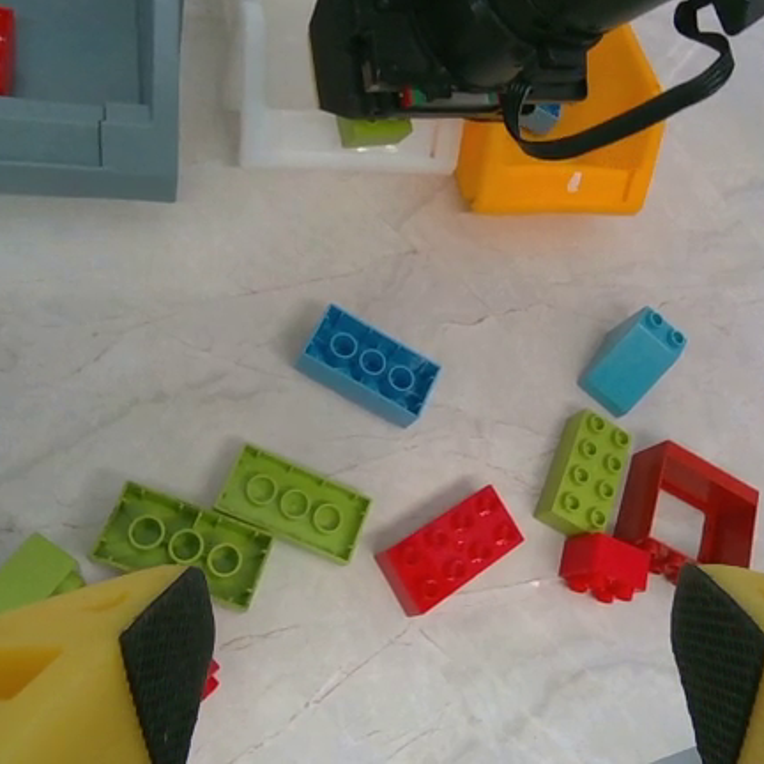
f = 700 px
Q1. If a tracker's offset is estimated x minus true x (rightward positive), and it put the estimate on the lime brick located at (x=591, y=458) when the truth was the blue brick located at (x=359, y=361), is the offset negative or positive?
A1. positive

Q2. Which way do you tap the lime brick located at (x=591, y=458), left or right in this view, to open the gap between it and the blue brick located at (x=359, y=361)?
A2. right

